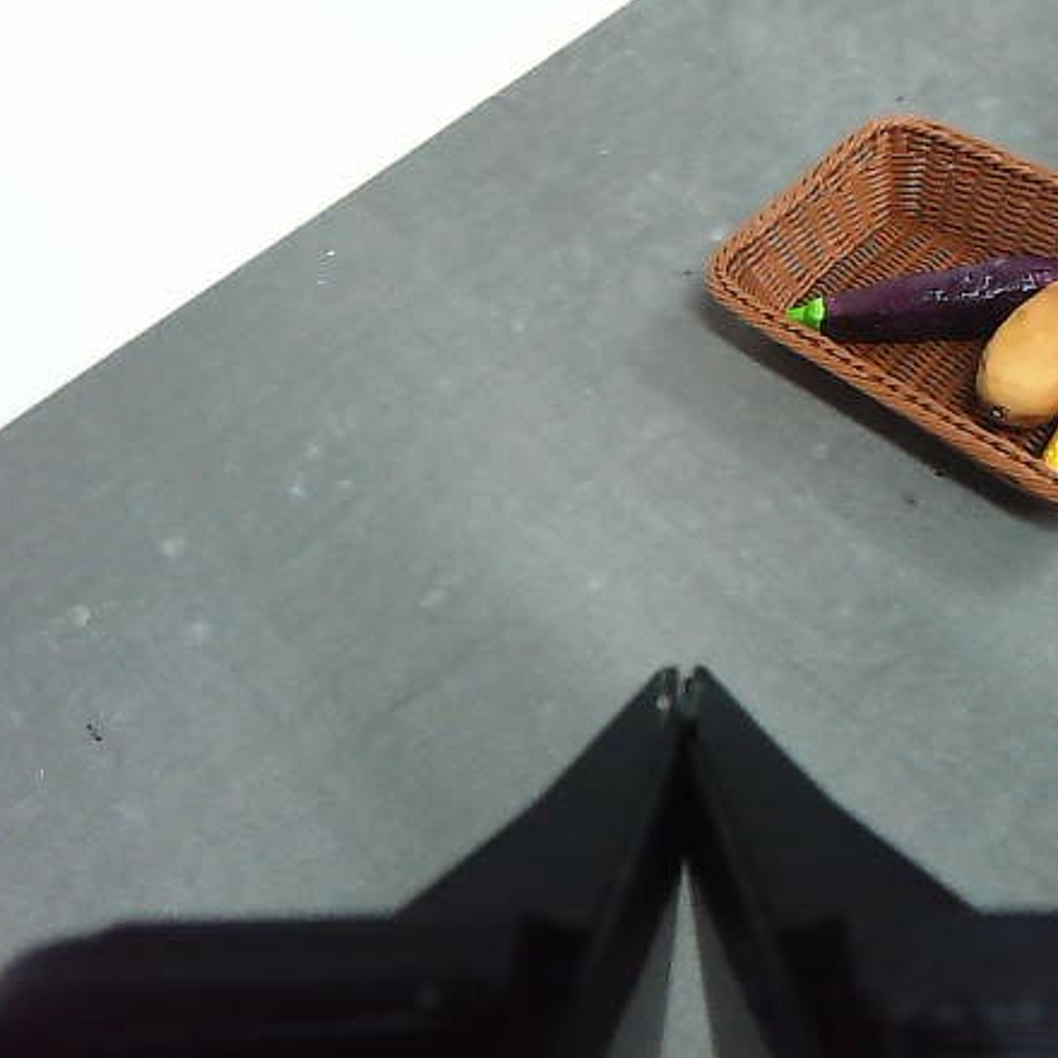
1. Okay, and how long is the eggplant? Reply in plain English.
The estimated length of the eggplant is 5.1in.
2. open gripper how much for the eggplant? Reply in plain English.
Width-wise, the eggplant comes in at 1.5in.
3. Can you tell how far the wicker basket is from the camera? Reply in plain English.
The camera is separated from the wicker basket by 28.5in.
